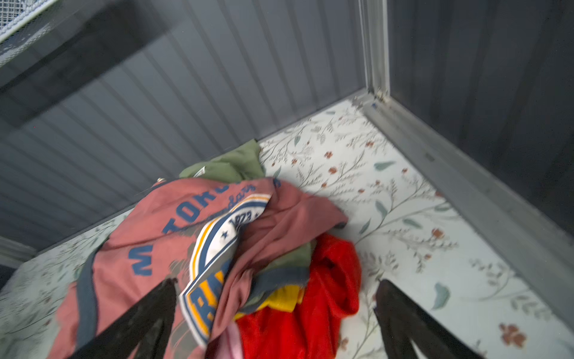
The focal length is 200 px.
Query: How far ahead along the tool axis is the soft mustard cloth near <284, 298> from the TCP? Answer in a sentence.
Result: The forward offset of the soft mustard cloth near <284, 298> from the gripper's fingertips along the approach axis is 0.076 metres.
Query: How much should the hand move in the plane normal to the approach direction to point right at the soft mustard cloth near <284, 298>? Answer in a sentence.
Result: The alignment correction needed for the soft mustard cloth near <284, 298> in gripper coordinates is 0.010 metres to the right and 0.121 metres down.
